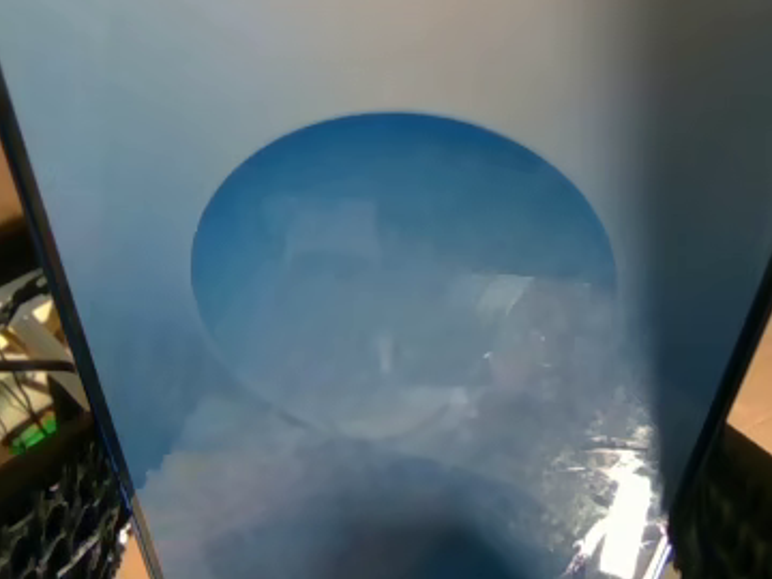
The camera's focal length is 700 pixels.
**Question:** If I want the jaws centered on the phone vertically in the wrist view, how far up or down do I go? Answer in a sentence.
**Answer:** Relative to where the jaws point in the wrist view, the phone is 5.5 centimeters up.

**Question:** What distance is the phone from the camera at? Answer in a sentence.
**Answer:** Seen from the camera, the phone lies at a depth of 6.4 centimeters.

